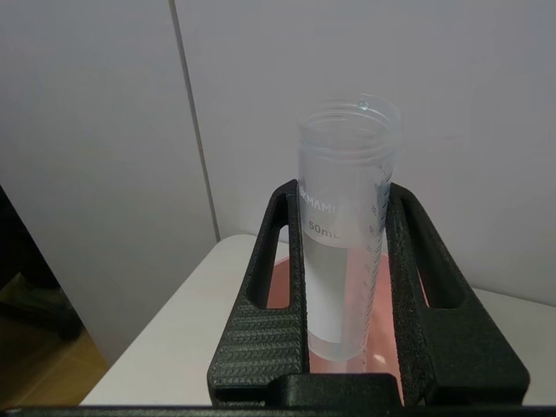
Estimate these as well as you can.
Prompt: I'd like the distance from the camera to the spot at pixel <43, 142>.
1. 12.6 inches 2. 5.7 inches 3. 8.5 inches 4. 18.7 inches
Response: 4

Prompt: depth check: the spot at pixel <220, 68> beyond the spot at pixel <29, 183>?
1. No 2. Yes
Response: 1

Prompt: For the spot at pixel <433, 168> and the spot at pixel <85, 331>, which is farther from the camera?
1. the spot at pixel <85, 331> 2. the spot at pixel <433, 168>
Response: 1

